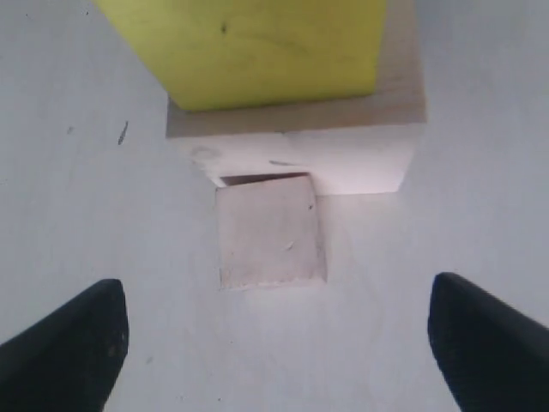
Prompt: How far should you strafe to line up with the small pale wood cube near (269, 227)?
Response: Looks like 0.2 cm to the left.

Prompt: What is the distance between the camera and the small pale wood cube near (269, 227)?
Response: The depth is 16.4 cm.

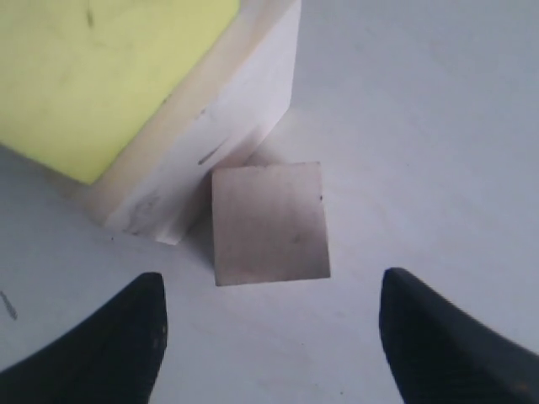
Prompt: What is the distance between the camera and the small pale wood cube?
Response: The depth is 13.9 cm.

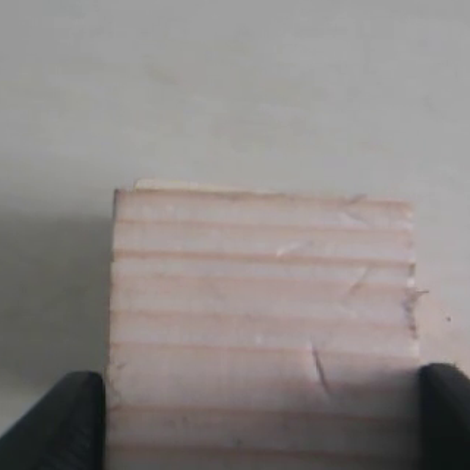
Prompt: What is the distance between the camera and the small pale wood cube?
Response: The depth is 10.9 cm.

